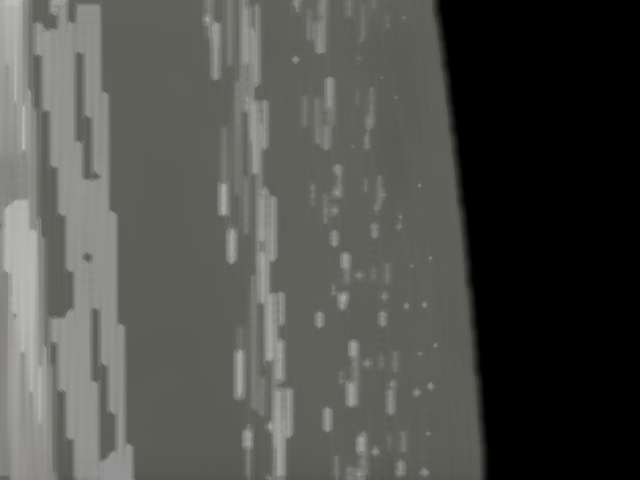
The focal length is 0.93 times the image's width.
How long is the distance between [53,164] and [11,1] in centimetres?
3.7

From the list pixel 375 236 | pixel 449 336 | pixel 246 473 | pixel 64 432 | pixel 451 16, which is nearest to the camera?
pixel 451 16

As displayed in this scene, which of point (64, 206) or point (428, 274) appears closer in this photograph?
point (64, 206)

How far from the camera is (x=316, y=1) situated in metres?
0.36

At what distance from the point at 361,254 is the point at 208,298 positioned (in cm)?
20.5

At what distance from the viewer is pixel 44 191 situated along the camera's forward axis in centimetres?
13.7

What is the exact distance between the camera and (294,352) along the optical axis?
0.27 metres

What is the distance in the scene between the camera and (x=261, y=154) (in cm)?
25.6

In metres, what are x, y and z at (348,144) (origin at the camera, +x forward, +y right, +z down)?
(0.393, 0.019, -0.063)

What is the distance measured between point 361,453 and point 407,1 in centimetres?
55.4

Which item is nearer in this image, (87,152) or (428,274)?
(87,152)

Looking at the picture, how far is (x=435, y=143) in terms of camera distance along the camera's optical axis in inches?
32.85

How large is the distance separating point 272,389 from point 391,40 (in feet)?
1.43

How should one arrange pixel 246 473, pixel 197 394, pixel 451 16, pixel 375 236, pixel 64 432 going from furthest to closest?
1. pixel 375 236
2. pixel 246 473
3. pixel 197 394
4. pixel 64 432
5. pixel 451 16

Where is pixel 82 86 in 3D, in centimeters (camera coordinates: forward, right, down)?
(15.3, -6.0, -3.9)

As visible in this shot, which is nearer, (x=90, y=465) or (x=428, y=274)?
(x=90, y=465)

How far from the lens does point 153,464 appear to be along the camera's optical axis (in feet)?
0.54

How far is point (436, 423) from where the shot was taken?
1.999 feet

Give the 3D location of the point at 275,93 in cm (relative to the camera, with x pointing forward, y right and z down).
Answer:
(27.9, -2.1, -6.8)

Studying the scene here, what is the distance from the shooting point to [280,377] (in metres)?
0.25

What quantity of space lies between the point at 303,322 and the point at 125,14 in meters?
0.16

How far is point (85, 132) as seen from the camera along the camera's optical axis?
0.499 feet

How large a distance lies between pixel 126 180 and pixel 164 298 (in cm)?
3.7
